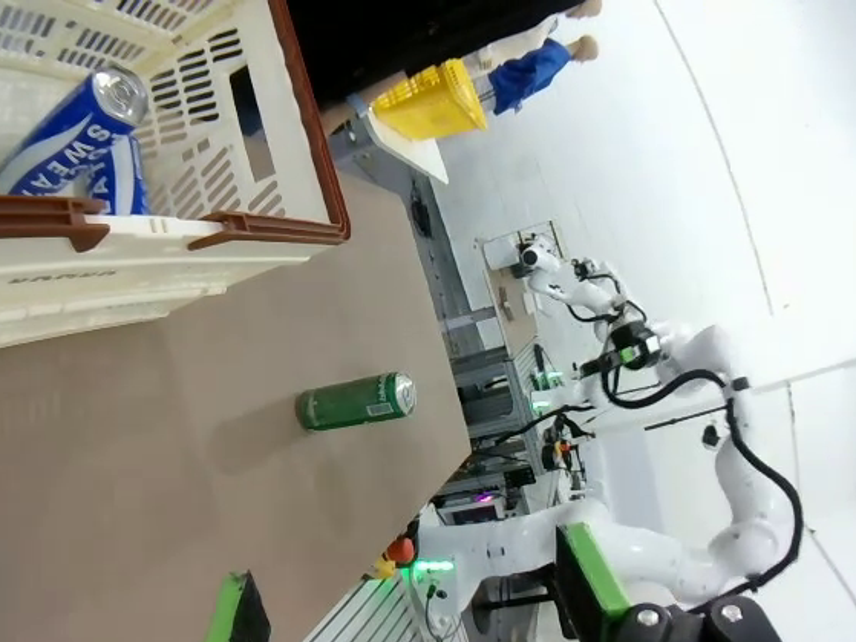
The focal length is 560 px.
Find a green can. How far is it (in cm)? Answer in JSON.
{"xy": [385, 397], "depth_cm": 62.5}
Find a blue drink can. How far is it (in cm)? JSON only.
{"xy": [117, 183], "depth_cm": 39.8}
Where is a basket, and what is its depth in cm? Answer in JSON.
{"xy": [437, 103], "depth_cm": 114.3}
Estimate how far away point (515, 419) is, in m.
2.62
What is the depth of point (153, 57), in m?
0.43
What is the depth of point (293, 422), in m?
0.65
